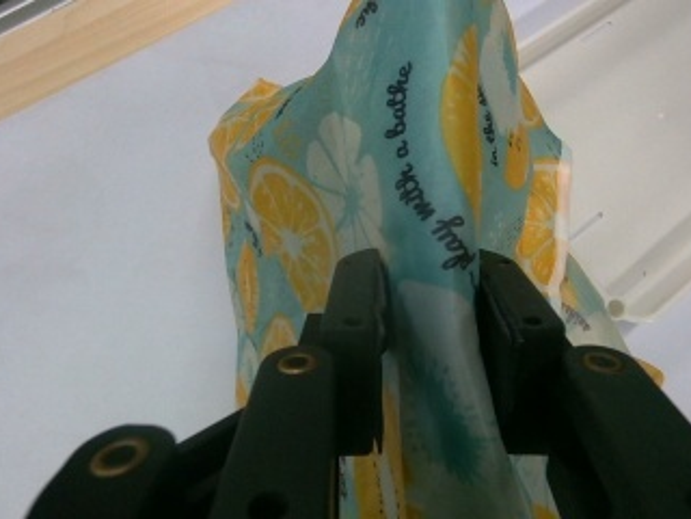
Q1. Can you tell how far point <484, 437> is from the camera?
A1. Looks like 3.1 inches.

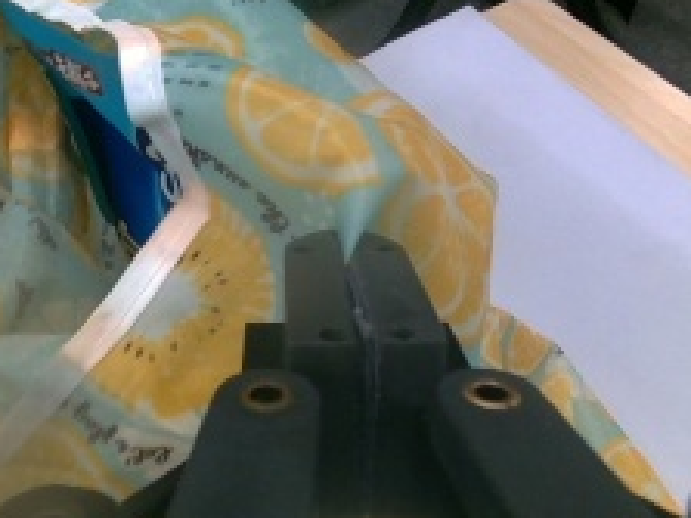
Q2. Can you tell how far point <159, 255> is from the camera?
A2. Looks like 4.4 inches.

